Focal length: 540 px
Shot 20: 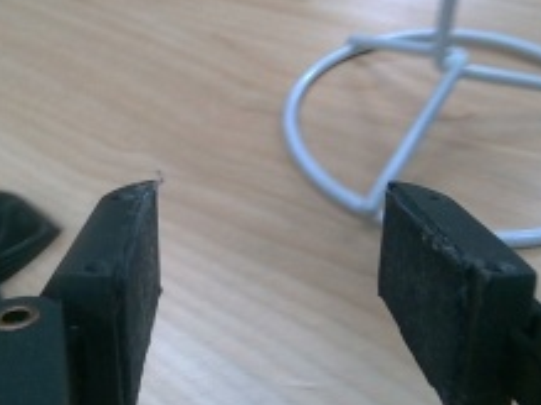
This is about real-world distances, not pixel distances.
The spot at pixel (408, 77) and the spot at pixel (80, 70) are 162 mm apart.
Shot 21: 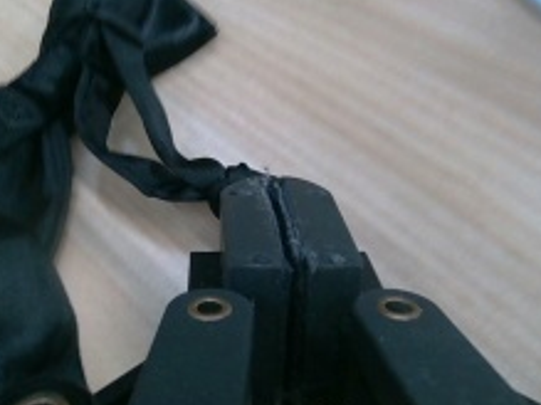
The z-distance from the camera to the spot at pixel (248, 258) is 78 mm.
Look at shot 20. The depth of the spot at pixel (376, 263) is 178 mm.
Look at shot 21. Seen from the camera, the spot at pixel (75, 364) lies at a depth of 96 mm.
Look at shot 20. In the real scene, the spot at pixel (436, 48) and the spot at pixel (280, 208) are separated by 83 mm, point to point.
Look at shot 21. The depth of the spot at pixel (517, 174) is 130 mm.
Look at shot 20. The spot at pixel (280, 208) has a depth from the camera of 196 mm.
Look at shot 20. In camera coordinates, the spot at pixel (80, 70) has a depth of 268 mm.
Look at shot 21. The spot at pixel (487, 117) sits 139 mm from the camera.
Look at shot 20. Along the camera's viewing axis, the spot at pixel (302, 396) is 148 mm out.
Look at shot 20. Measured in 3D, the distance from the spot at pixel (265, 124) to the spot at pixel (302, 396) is 119 mm.
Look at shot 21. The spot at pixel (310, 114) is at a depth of 138 mm.
